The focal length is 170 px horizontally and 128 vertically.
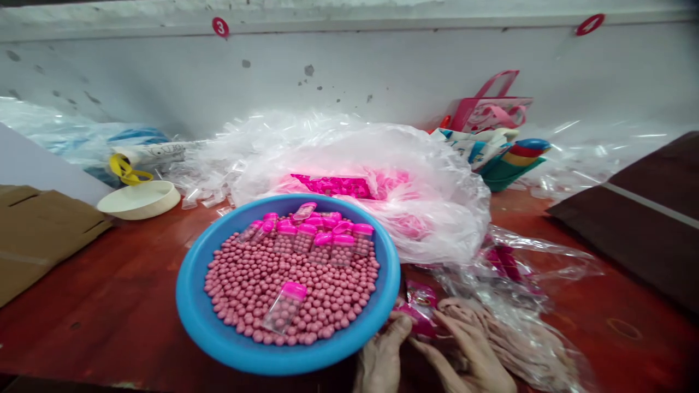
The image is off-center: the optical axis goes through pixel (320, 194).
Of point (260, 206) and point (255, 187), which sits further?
point (255, 187)

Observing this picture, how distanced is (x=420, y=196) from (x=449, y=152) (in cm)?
11.9

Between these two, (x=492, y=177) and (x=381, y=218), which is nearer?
(x=381, y=218)

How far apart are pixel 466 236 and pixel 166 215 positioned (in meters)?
0.709

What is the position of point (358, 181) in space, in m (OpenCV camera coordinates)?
(0.113, -0.053, 0.511)

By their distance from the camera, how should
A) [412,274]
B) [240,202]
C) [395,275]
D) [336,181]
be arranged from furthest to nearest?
[336,181] → [240,202] → [412,274] → [395,275]

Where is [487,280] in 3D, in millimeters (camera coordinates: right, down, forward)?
(282, 192, 290)

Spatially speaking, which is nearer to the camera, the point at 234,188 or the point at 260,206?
the point at 260,206

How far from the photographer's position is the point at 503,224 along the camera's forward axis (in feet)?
1.503

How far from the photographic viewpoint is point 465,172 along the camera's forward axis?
32.2 centimetres

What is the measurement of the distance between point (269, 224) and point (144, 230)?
1.306 ft

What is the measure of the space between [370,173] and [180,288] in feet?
1.359

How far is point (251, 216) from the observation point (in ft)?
1.239

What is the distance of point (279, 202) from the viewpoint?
1.261ft

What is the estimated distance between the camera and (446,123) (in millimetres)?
669

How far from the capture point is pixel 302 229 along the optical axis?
1.105 ft

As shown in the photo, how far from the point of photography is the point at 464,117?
62.6 centimetres

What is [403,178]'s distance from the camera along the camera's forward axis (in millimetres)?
406

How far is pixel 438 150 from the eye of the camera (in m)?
0.314

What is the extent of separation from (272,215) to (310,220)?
0.092 metres

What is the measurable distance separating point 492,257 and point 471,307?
0.470 ft

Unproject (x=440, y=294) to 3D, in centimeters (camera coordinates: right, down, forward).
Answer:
(21.8, 23.9, 31.2)

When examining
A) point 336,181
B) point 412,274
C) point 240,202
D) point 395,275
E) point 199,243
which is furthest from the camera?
point 336,181
